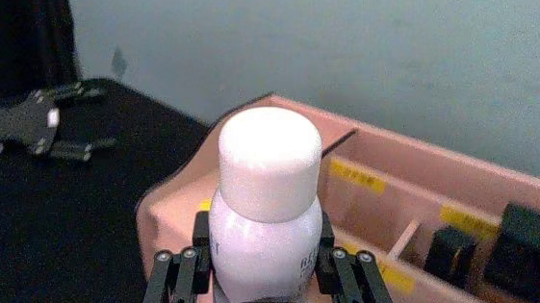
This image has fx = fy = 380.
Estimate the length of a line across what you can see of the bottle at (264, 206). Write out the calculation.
True size ≈ 3.8 cm
Edge pixels: (211, 207), (319, 205)
Size in the image = √((319 − 211)² + (207 − 205)²) = 108 px
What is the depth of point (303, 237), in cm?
12.2
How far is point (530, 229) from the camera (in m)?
0.216
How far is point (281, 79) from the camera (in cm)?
52.6
